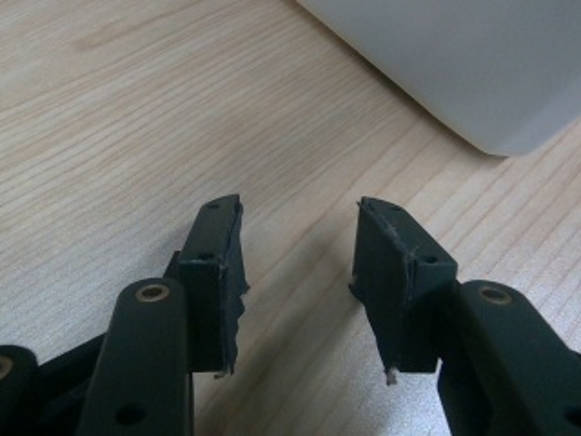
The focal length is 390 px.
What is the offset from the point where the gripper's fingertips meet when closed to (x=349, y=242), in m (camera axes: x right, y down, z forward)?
(0.015, 0.001, 0.003)

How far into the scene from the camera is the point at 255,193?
119 millimetres

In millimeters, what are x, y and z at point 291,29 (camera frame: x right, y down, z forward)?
(0, -71, 148)

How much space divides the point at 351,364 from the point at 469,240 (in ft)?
0.171

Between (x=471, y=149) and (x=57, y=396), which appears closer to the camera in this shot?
(x=57, y=396)

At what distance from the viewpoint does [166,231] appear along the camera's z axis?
110 millimetres

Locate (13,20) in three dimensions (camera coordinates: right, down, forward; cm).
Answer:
(-10.1, -7.2, 13.4)

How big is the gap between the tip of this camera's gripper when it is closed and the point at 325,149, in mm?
34

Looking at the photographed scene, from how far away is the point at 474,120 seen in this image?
12.2cm

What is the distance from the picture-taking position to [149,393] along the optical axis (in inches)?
1.93

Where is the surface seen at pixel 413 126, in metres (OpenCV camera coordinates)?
(0.041, -0.031, 0.136)

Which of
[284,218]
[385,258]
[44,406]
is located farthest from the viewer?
[284,218]

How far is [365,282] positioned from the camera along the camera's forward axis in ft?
0.312

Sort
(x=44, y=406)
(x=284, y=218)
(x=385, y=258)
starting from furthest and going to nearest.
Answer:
(x=284, y=218) > (x=385, y=258) > (x=44, y=406)

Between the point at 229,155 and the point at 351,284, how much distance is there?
0.177 feet

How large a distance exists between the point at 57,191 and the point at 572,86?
13.8 cm

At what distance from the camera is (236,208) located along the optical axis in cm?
9.1

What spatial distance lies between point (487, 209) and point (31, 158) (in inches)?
5.57

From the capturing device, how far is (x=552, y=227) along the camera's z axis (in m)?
0.127

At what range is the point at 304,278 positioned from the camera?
0.110m

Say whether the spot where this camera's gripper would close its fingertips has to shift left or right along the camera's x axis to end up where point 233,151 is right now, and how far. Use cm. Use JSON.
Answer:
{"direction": "left", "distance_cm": 2.0}

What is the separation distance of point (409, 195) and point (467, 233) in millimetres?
20

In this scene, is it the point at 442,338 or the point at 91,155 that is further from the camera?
the point at 91,155

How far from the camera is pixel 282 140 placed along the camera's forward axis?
0.128 m

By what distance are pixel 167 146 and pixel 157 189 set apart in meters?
0.016

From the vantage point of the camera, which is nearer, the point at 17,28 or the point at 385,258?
the point at 385,258

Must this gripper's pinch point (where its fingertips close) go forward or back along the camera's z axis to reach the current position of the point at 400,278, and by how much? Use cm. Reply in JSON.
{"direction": "back", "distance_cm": 3.8}
